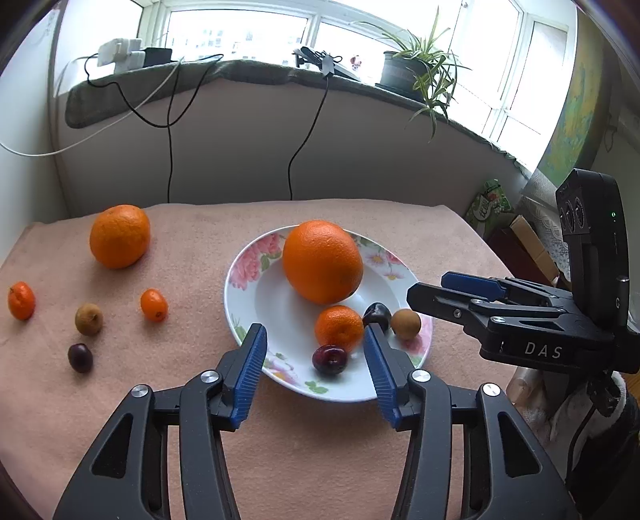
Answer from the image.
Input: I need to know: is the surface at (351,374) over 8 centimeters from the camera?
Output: yes
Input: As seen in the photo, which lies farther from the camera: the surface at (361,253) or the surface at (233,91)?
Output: surface at (233,91)
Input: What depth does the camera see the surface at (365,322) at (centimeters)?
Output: 19.8
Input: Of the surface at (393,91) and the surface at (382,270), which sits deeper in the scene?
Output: surface at (393,91)
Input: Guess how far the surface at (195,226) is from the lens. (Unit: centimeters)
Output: 26.2
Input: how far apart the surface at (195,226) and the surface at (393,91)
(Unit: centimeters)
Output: 51.1
